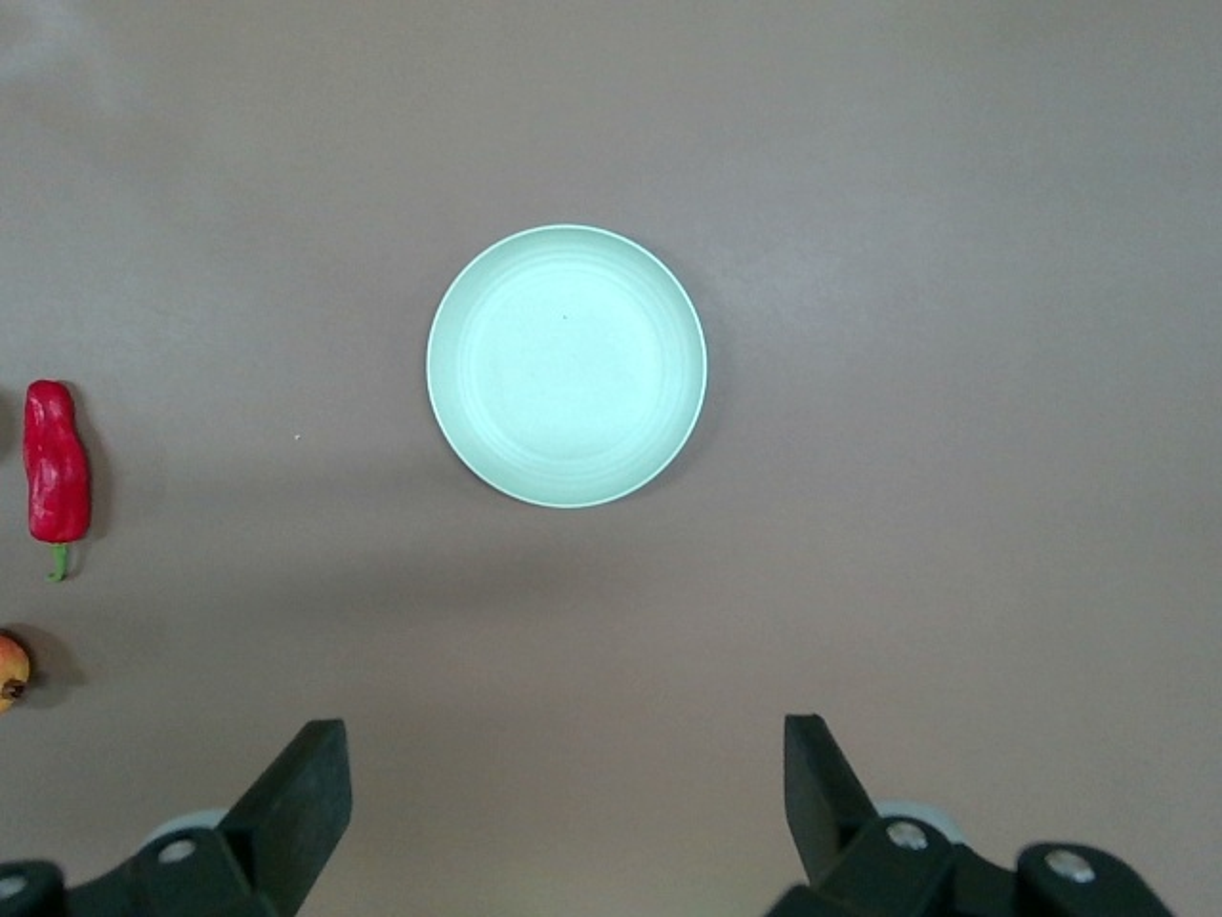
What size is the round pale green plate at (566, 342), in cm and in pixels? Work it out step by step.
True size ≈ 22.6 cm
Edge pixels: (567, 226), (567, 507)
Size in pixels = 507 - 226 = 281 px
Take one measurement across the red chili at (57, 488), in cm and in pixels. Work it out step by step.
True size ≈ 17.3 cm
Edge pixels: (49, 382), (65, 576)
Size in pixels = √((65 - 49)² + (576 - 382)²) = 195 px
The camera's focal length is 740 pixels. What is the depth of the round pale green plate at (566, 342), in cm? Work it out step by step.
Depth = focal length · true size / size in pixels = 740 · 22.6 / 281 = 59.5 cm
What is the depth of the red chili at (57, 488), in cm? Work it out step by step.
Depth = focal length · true size / size in pixels = 740 · 17.3 / 195 = 65.7 cm
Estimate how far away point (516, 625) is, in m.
0.65
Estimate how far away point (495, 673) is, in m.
0.65
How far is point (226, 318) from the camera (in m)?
0.62
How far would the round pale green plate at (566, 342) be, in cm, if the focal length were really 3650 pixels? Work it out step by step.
Depth = focal length · true size / size in pixels = 3650 · 22.6 / 281 = 293.6 cm
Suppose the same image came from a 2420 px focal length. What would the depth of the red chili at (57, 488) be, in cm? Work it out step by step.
Depth = focal length · true size / size in pixels = 2420 · 17.3 / 195 = 214.7 cm
